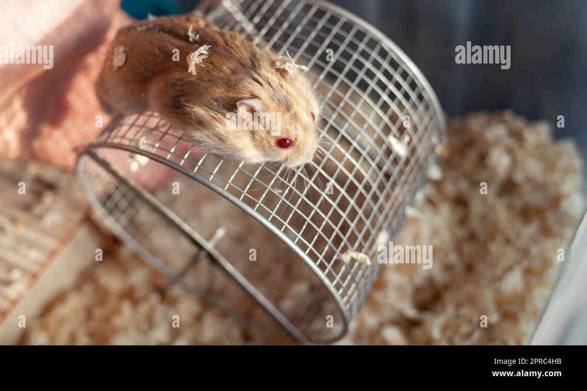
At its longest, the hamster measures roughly 9.0 centimetres.
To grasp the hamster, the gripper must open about 4.6 centimetres.
